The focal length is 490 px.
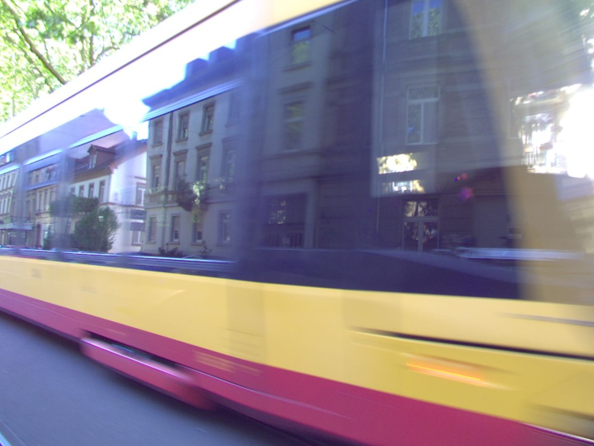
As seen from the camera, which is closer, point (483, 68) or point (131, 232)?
point (483, 68)

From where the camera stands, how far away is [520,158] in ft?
6.48

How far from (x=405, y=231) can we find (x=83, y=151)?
413cm

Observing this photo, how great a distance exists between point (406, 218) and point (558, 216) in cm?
67

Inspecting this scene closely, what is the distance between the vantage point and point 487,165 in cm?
210

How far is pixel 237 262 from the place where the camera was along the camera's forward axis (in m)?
3.18

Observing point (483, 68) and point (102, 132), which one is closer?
point (483, 68)

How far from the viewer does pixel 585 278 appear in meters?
1.84

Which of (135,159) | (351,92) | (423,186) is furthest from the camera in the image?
(135,159)

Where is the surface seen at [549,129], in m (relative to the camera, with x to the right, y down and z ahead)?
(1.02, -0.37, 1.94)

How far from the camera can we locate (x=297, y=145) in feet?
19.6

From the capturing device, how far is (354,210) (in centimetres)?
250

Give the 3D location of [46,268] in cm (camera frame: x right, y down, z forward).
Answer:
(-299, 53, 587)

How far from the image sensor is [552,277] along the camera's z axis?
2.03 metres

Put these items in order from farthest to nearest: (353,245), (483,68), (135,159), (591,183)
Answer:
(135,159), (353,245), (483,68), (591,183)

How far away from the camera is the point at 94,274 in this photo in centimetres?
480

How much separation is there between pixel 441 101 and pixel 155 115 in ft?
8.64

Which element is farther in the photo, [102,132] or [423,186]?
[102,132]

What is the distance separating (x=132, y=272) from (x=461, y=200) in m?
3.03

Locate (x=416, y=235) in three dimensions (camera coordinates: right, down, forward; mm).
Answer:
(558, 57, 2243)

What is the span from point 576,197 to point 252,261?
5.98 feet

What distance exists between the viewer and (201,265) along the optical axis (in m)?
3.41

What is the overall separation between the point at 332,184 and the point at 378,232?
0.33 meters
